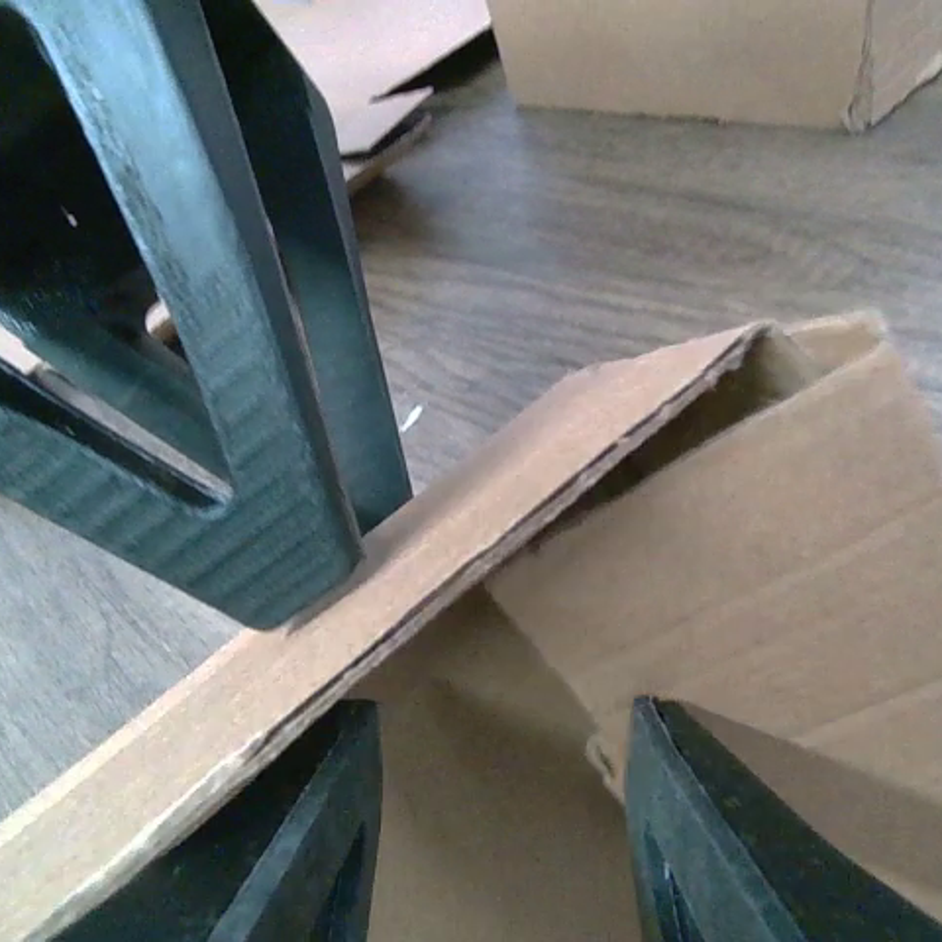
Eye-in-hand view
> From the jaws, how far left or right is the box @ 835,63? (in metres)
0.123 right
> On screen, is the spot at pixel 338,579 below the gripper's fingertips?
no
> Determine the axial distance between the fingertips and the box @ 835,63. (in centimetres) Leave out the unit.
24.8
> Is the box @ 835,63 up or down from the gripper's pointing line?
up
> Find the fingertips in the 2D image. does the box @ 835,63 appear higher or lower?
higher
